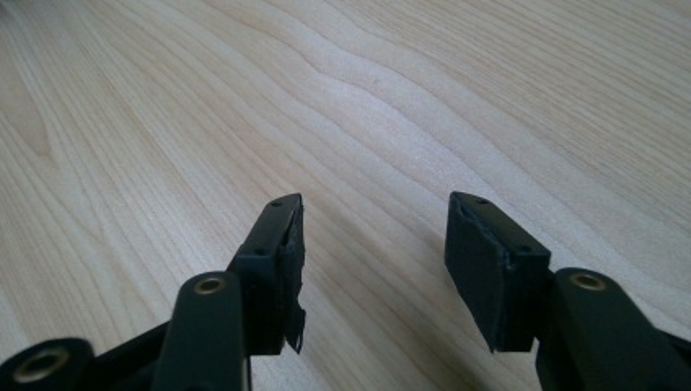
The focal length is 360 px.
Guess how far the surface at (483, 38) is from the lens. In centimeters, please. About 14.2 centimeters.
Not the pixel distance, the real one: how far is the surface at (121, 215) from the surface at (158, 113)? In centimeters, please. About 4.6 centimeters.
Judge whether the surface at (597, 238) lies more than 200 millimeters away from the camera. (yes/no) No.
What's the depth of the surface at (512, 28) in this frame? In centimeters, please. About 14.2 centimeters.
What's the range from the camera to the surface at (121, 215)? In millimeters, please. About 135 millimeters.
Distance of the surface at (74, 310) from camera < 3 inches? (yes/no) No.
